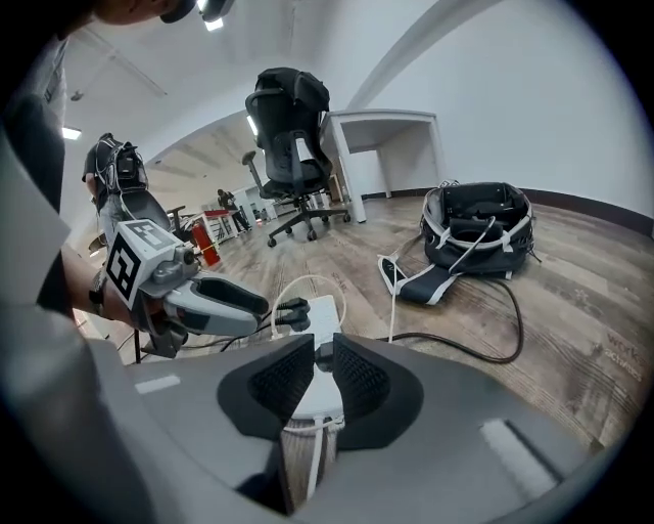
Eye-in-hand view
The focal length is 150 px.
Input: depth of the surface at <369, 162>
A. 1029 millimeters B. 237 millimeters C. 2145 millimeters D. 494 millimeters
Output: C. 2145 millimeters
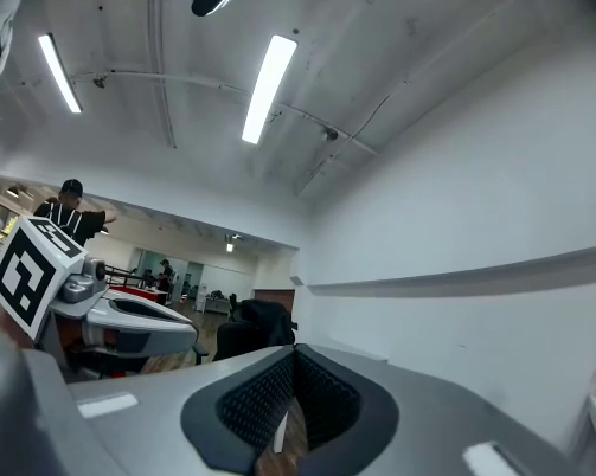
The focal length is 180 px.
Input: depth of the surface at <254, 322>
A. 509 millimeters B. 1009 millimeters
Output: B. 1009 millimeters
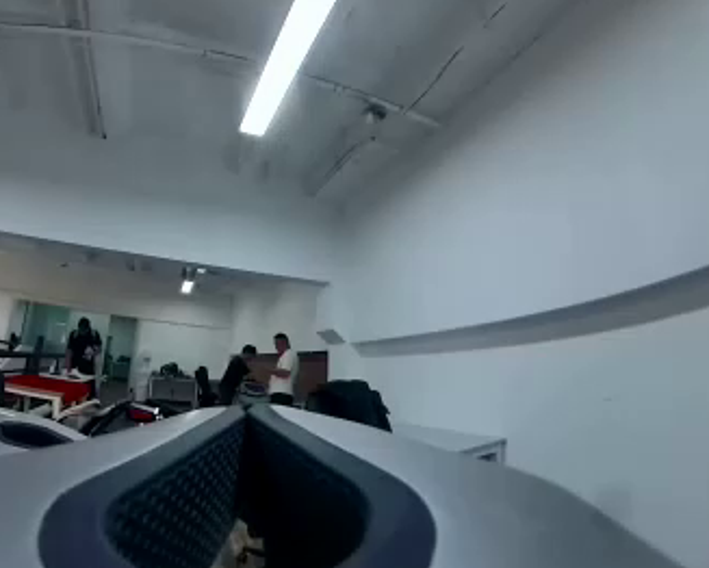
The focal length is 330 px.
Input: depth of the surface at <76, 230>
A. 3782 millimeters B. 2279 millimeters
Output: B. 2279 millimeters
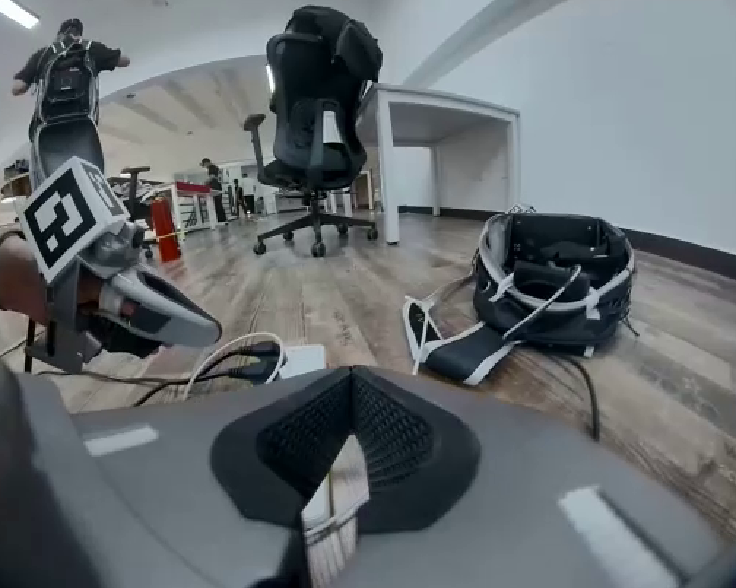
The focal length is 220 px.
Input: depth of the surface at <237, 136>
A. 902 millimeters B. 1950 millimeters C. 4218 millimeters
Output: C. 4218 millimeters
